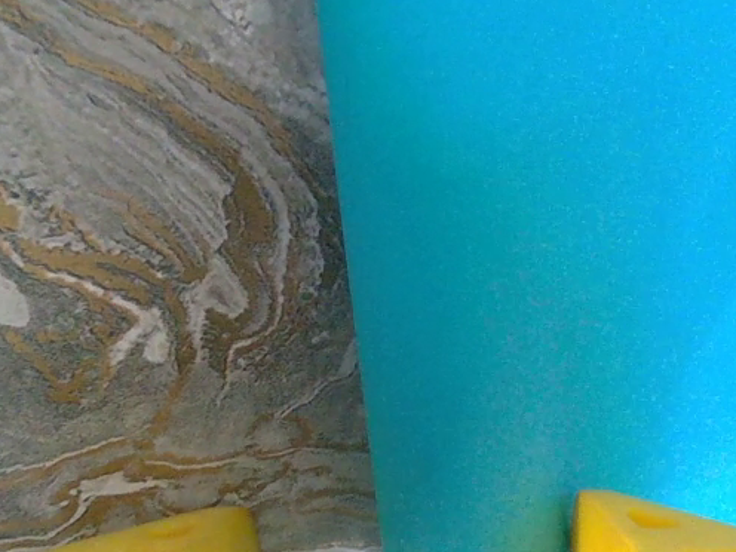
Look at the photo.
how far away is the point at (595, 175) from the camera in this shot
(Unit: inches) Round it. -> Roughly 4 in from the viewpoint.
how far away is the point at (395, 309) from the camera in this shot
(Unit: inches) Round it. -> Roughly 3 in from the viewpoint.
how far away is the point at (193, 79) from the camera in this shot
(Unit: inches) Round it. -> Roughly 3 in from the viewpoint.
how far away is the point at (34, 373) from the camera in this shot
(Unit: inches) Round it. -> Roughly 3 in from the viewpoint.
